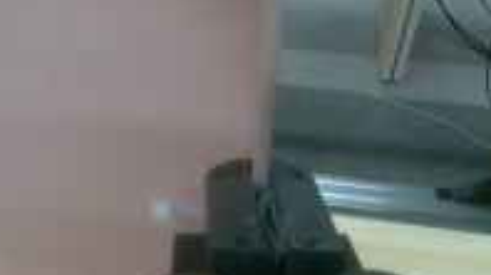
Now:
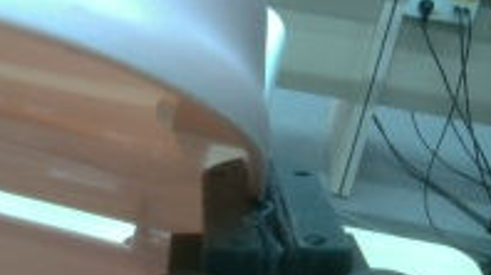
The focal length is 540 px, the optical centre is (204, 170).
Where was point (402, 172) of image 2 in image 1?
[463, 45]
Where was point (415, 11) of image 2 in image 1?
out of view
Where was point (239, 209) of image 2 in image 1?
on the gripper
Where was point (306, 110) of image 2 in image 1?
out of view
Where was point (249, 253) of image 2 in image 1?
on the gripper
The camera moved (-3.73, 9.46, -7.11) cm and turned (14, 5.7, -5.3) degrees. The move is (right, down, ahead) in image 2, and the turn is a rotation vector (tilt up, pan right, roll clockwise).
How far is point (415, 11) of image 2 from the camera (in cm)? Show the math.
Match in image 1: out of view, so can't triangulate
Depth by eye ≈ 138.7 cm
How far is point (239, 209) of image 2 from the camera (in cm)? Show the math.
Match in image 1: it moves with the camera, so can't triangulate
Depth by eye ≈ 9.2 cm
